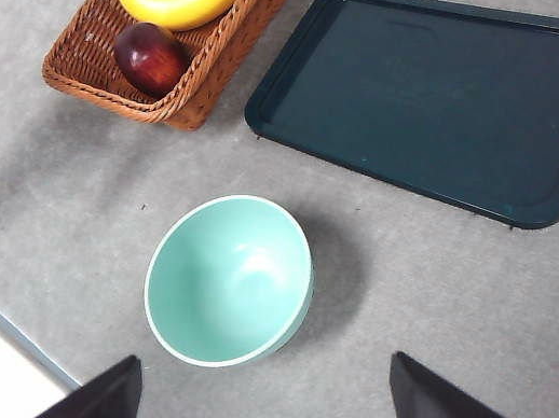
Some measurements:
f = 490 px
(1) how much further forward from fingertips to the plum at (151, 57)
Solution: About 362 mm.
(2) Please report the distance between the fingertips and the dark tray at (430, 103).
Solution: About 315 mm.
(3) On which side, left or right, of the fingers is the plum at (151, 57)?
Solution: Left.
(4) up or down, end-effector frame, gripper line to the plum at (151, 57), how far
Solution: Up by 77 mm.
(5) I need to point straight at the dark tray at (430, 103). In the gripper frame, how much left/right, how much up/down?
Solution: Right by 126 mm; up by 43 mm.
